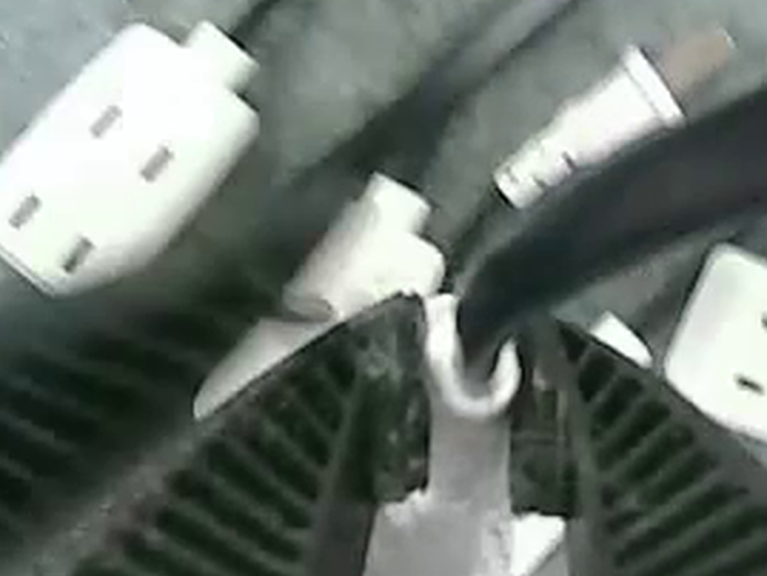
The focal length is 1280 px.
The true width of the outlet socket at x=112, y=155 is 33mm.
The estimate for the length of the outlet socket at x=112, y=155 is 56mm.
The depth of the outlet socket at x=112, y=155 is 232mm.
